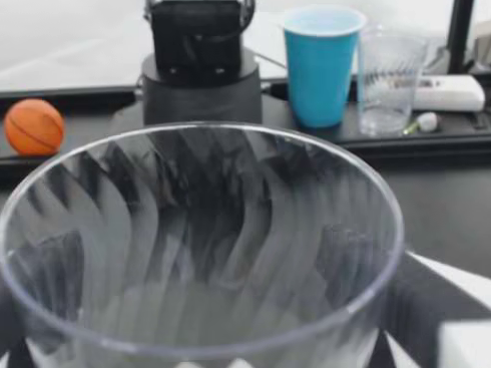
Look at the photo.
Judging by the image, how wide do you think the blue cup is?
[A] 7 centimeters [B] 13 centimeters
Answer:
A
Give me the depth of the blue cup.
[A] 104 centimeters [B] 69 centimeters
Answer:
B
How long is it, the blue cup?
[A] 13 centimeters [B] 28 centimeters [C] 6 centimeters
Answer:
A
